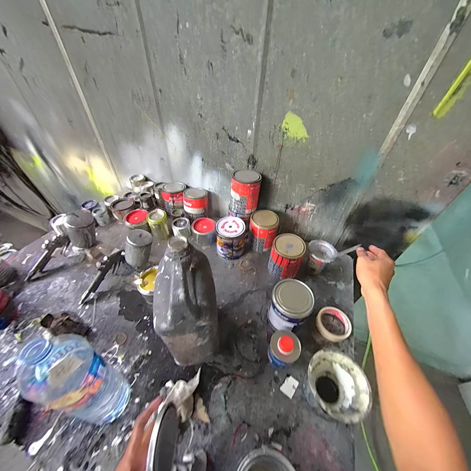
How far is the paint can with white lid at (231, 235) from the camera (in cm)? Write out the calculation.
Edge pixels: (230, 216), (230, 261)
Real span: about 17.2 cm
Span in pixels = 261 - 216 = 45 px
Focal length: about 200 px
Depth = focal length * real span / span in pixels = 200 * 17.2 / 45 = 76.4 cm
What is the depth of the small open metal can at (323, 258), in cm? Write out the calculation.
Edge pixels: (317, 239), (317, 274)
Real span: about 12.4 cm
Span in pixels = 274 - 239 = 35 px
Depth = focal length * real span / span in pixels = 200 * 12.4 / 35 = 70.9 cm
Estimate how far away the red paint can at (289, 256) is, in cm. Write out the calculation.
Edge pixels: (286, 233), (286, 278)
Real span: about 16.0 cm
Span in pixels = 278 - 233 = 45 px
Depth = focal length * real span / span in pixels = 200 * 16.0 / 45 = 71.1 cm
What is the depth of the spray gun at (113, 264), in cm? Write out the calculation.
Edge pixels: (150, 233), (79, 305)
Real span: about 33.4 cm
Span in pixels = sqrt((150 - 79)^2 + (305 - 233)^2) = 101 px
Depth = focal length * real span / span in pixels = 200 * 33.4 / 101 = 66.1 cm
